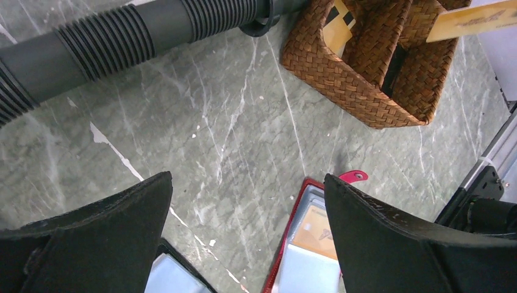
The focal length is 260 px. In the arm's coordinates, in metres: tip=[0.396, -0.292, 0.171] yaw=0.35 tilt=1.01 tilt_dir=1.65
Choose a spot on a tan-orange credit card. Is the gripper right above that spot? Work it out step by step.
Tan-orange credit card: at (469, 21)
Going straight down, the gripper lands at: (199, 171)
Error right in the picture ≈ 0.208 m
Error up in the picture ≈ 0.137 m
Picture right, in the arm's axes = (cos(yaw), sin(yaw)) = (cos(0.35), sin(0.35)) = (0.939, 0.343)
Picture up, in the arm's axes = (-sin(yaw), cos(yaw)) = (-0.343, 0.939)
Move = error right × picture right + error up × picture up = 0.208 × (0.939, 0.343) + 0.137 × (-0.343, 0.939) = (0.148, 0.200) m
Target = tip + move = (0.396, -0.292) + (0.148, 0.200) = (0.544, -0.092) m
Distance to move = √(0.148² + 0.200²) = 0.249 m
Lined up (within 0.02 m)? 0.249 ≥ 0.02, so no
